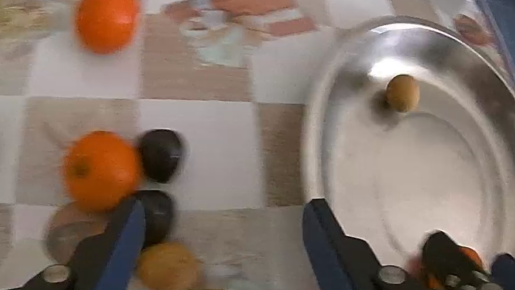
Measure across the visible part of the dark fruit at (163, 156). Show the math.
Physical span ≈ 2.5 cm
Edges: (156, 128), (169, 179)
Span in pixels = √((169 − 156)² + (179 − 128)²) = 53 px
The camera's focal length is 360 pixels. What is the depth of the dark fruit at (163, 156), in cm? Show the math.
Distance = focal length × physical span / span in pixels = 360 × 2.5 / 53 = 17.0 cm
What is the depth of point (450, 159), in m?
0.223
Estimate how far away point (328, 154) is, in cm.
19.8
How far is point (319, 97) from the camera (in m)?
0.182
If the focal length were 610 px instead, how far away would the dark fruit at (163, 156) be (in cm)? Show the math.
Distance = focal length × physical span / span in pixels = 610 × 2.5 / 53 = 28.8 cm
